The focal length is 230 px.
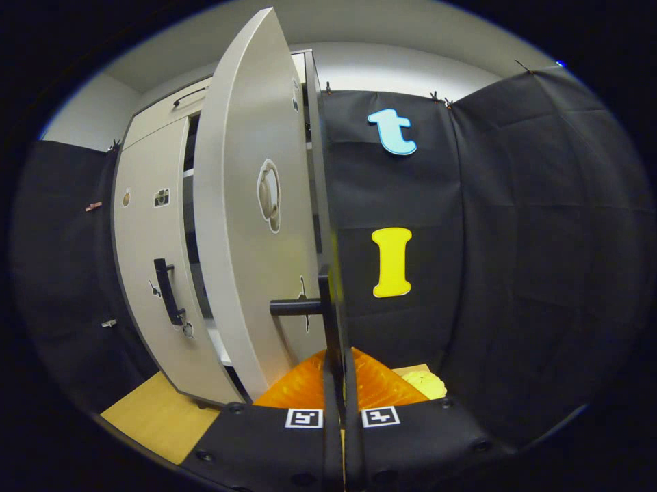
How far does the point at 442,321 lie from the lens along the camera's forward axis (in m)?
0.789

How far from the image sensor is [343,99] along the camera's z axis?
2.366 ft

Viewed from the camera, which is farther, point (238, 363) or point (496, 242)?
point (496, 242)

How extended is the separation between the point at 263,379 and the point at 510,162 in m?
0.966

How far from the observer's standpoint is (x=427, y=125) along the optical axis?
726 mm

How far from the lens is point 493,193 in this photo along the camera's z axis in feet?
2.136

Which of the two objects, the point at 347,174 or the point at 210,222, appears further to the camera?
the point at 347,174

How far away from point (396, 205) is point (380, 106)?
505mm

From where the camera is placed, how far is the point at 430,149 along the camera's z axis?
732 mm

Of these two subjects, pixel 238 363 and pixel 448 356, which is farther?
pixel 448 356

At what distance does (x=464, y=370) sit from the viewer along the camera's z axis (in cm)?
72.0

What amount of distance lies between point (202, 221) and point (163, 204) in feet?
1.194

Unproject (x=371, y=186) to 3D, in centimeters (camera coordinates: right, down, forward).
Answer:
(15.1, -24.2, 74.3)

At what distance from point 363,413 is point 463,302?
0.921 m

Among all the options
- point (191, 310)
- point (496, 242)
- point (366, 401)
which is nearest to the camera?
point (366, 401)

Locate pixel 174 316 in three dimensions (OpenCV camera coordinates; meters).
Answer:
(-0.278, 0.140, 0.303)

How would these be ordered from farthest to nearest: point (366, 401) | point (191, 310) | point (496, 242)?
1. point (496, 242)
2. point (191, 310)
3. point (366, 401)

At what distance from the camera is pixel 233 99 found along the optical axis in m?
0.076

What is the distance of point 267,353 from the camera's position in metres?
0.093

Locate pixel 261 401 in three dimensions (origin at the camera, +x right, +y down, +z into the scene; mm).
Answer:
(-31, 79, 72)

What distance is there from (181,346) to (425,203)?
0.903 m

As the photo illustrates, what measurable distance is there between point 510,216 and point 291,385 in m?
0.878

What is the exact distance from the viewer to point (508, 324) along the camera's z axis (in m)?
0.576
